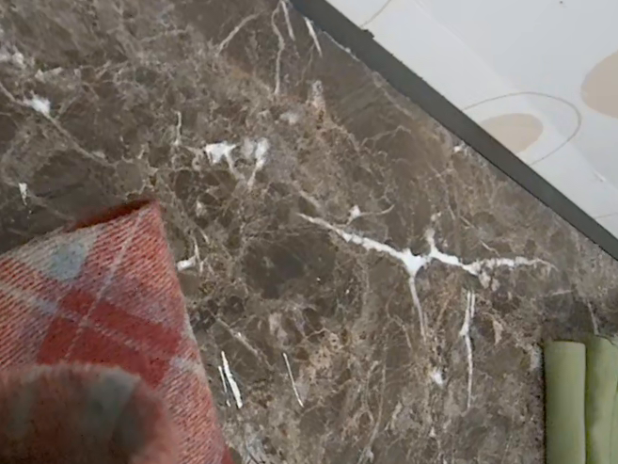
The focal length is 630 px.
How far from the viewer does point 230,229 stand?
30.5 cm

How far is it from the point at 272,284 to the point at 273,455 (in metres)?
0.076

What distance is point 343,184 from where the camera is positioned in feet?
1.234

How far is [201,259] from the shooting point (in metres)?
0.290

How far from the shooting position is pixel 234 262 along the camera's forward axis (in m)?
0.306

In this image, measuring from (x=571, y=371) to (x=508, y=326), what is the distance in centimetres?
6.1

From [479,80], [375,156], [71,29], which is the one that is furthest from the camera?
[479,80]

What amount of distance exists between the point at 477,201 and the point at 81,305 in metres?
0.328

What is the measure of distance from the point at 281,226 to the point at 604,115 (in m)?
0.304

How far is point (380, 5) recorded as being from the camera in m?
0.426

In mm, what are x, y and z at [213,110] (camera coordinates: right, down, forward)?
(-46, -54, 304)

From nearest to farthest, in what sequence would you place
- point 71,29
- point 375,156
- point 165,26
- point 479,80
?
point 71,29, point 165,26, point 375,156, point 479,80

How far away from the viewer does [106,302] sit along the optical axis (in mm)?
230

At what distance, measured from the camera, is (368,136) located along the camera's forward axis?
0.399 meters

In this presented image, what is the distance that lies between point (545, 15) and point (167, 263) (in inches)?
11.54

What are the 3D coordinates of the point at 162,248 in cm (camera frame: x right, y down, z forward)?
(-6.1, 0.6, 26.0)

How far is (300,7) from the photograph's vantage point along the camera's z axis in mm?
364

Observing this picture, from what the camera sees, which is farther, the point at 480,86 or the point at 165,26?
the point at 480,86

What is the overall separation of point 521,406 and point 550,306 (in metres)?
0.084

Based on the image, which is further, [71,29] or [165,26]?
[165,26]

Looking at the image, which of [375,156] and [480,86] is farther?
[480,86]

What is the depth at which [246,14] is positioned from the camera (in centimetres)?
32.8

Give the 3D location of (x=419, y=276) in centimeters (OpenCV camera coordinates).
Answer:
(6.0, 2.5, 42.6)
